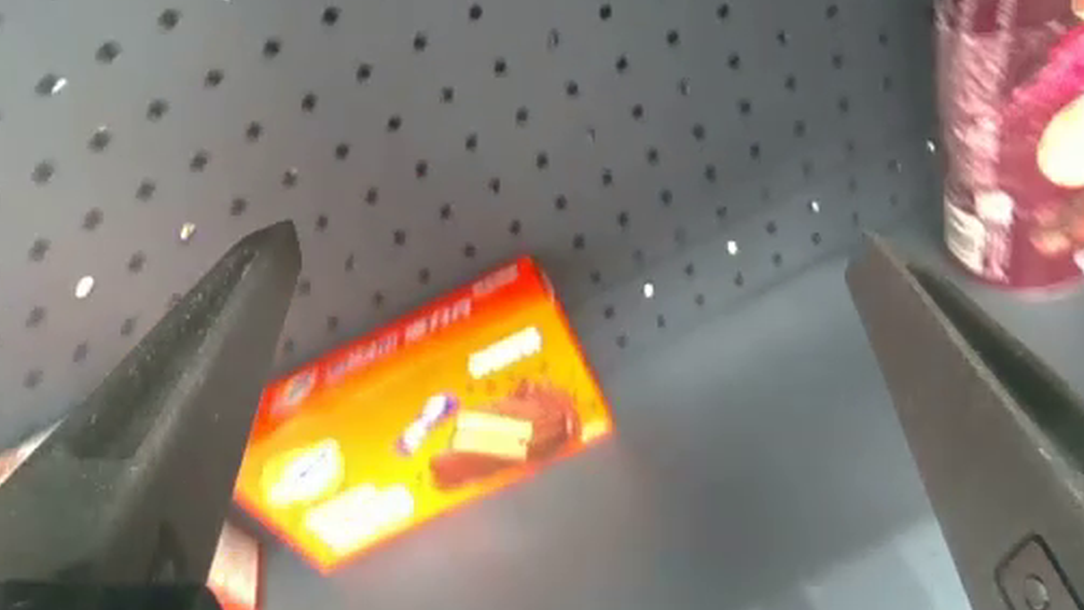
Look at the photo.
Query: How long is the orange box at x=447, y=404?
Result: About 6.0 inches.
